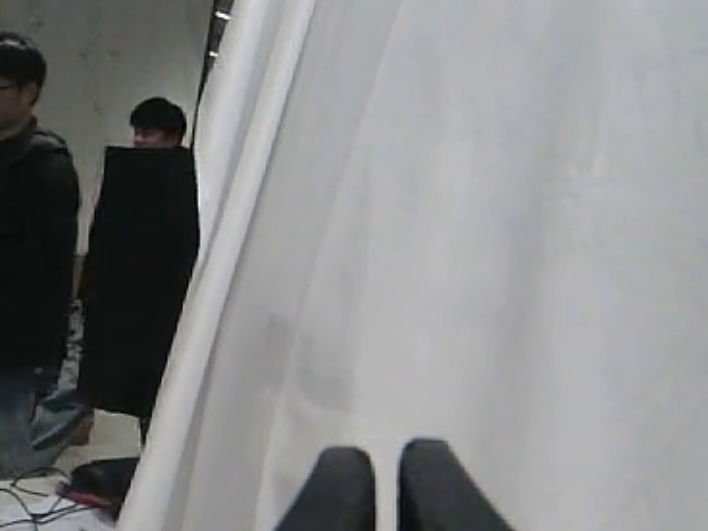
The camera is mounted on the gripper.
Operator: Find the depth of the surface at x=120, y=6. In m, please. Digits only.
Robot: 5.816
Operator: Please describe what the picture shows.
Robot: A large white curtain fills most of the view, with two dark gripper fingers at the bottom and two dark-haired people at the left, one of them mostly hidden behind a black panel.
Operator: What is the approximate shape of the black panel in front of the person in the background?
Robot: Roughly rectangular
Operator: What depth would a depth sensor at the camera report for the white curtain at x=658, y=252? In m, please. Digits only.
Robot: 0.684
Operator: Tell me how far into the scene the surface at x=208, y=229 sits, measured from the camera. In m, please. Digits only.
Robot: 0.932
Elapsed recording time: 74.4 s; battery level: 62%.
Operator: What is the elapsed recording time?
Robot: 74.4 s
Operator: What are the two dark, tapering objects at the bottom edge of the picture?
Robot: They are the fingers of a gripper.
